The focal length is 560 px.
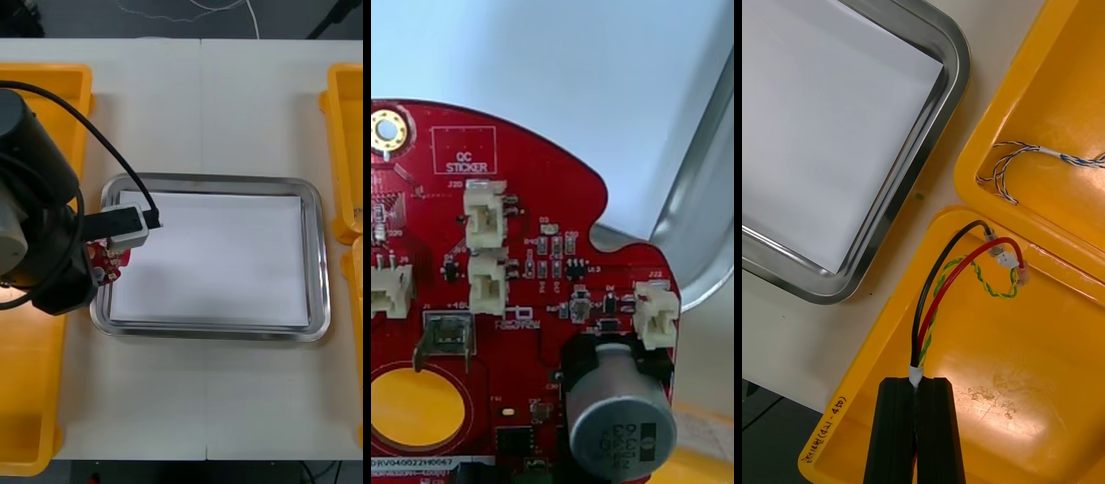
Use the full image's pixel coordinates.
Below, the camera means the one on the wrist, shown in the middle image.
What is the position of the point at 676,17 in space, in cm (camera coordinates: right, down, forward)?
(4.4, -7.9, 19.4)

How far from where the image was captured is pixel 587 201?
0.300ft

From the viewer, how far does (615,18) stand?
7.59 inches

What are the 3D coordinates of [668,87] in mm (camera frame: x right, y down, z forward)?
(42, -57, 201)

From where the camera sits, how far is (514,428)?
106 millimetres

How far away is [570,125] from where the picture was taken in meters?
0.204

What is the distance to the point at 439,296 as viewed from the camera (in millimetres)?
95

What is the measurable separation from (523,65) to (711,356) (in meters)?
0.144

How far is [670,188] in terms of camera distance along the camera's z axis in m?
0.214

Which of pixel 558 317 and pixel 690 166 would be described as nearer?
pixel 558 317

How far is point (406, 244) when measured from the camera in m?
0.092

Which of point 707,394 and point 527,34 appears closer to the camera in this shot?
point 527,34

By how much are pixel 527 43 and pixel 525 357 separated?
0.427 feet

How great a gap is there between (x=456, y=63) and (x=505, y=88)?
19 millimetres

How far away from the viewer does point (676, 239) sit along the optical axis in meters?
0.211

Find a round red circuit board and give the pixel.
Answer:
[426,317]

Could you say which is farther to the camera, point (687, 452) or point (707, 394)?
point (707, 394)

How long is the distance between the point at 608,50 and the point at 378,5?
82 mm
